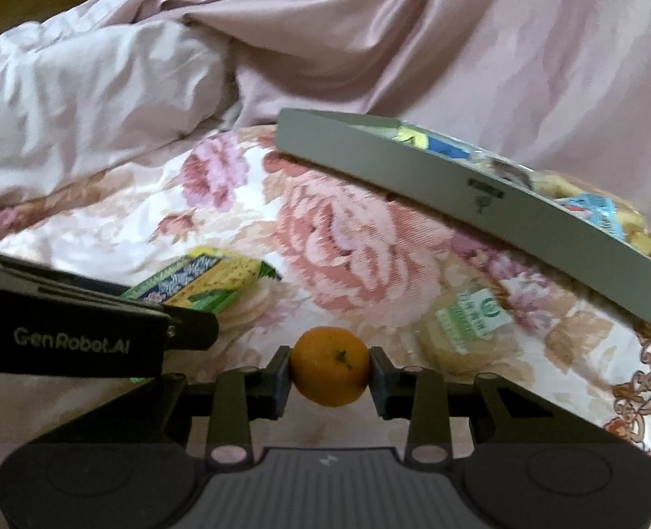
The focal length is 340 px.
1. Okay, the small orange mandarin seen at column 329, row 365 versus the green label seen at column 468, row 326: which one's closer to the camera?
The small orange mandarin.
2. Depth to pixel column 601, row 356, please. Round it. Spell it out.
Seven inches.
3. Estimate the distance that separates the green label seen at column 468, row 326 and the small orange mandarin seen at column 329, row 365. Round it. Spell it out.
Four inches.
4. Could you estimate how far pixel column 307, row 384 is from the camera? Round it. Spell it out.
Five inches.
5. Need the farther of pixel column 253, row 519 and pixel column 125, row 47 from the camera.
Pixel column 125, row 47.
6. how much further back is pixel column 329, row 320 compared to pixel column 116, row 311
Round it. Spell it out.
Six inches.
